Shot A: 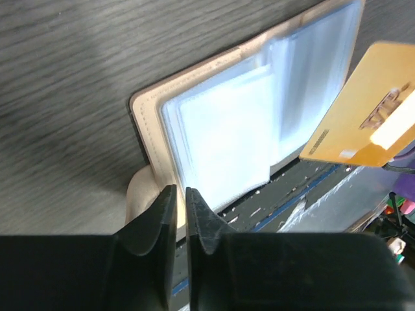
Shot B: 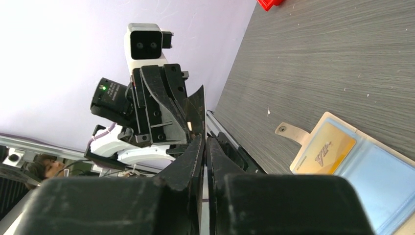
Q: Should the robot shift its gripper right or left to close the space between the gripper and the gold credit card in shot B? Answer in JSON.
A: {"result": "right"}
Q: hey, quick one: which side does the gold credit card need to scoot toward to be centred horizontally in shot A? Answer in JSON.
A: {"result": "left"}
